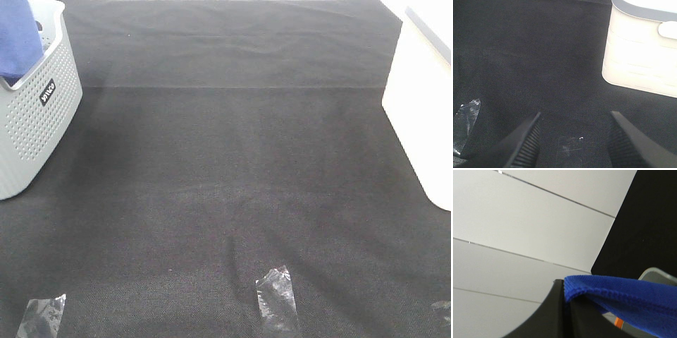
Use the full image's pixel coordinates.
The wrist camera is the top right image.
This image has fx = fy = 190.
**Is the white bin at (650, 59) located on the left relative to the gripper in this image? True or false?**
False

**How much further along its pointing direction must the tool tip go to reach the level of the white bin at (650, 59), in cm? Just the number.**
22.9

